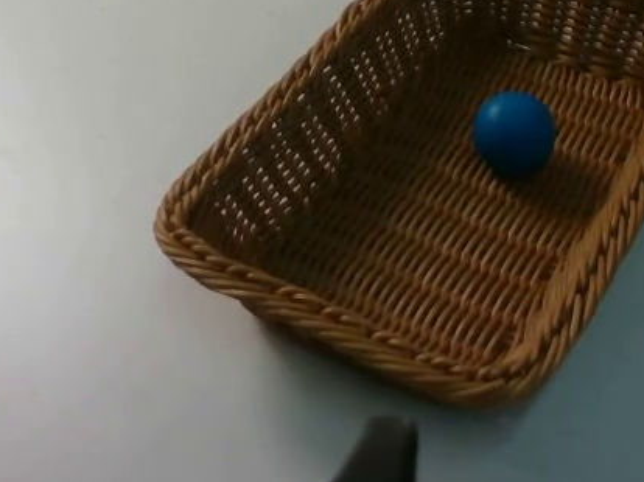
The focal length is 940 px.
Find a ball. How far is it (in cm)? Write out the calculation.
Location: (515, 131)
Edge pixels: (503, 175), (524, 92)
Apparent size = sqrt((524 - 503)^2 + (175 - 92)^2) = 86 px
Real size: about 4.7 cm
Depth = focal length * real size / apparent size = 940 * 4.7 / 86 = 51.4 cm
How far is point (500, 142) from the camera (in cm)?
50.9
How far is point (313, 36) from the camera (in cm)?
62.9
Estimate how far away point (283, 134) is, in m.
0.495
